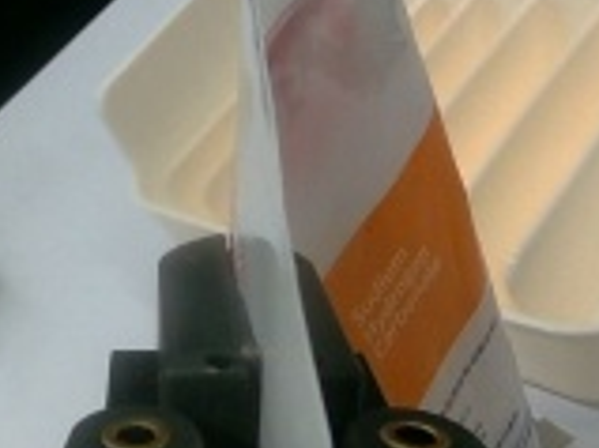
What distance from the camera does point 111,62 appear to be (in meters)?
0.591

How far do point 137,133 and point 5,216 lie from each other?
18.0cm

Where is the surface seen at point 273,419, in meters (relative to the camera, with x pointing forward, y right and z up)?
(0.080, -0.003, -0.019)

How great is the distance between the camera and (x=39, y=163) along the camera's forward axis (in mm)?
533

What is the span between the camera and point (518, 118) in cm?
28.0

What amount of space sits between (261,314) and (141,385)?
0.016 metres

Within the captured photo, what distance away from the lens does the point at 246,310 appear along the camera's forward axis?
0.303 feet

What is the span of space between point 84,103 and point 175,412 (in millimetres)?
517

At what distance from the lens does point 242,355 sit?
0.085 m

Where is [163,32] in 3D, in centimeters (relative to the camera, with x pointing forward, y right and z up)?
(37.0, -6.2, 8.7)

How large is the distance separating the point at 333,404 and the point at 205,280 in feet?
0.087

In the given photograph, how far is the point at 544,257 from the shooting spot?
0.831 feet

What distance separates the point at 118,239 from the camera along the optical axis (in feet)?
1.438

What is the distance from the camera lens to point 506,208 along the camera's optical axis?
280 mm

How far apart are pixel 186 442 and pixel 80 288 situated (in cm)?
36.5

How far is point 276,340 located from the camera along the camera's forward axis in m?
0.082

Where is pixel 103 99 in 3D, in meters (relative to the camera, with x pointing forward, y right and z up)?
(0.353, -0.086, 0.055)

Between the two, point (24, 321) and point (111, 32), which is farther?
point (111, 32)
